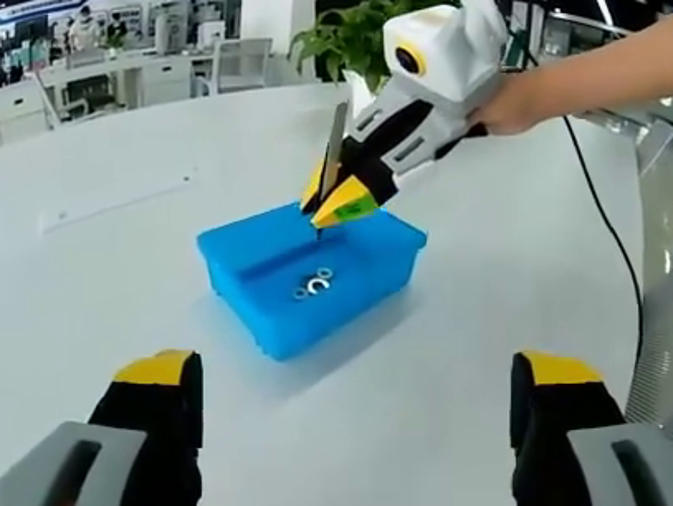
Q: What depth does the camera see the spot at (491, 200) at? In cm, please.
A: 49.1 centimeters
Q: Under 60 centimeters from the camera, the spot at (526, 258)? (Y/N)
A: Y
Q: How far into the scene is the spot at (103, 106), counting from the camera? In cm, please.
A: 261.7 centimeters
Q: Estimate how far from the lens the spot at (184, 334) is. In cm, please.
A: 25.8 centimeters
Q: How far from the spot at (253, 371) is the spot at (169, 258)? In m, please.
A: 0.165 meters
